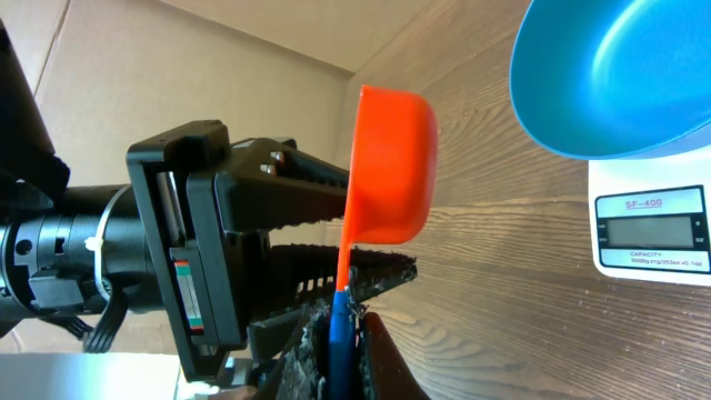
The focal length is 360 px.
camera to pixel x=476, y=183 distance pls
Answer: 0.451 meters.
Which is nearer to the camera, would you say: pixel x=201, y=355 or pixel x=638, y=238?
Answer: Pixel x=201, y=355.
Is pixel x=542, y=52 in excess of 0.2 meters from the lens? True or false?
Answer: True.
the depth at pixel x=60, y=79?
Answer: 0.710 meters.
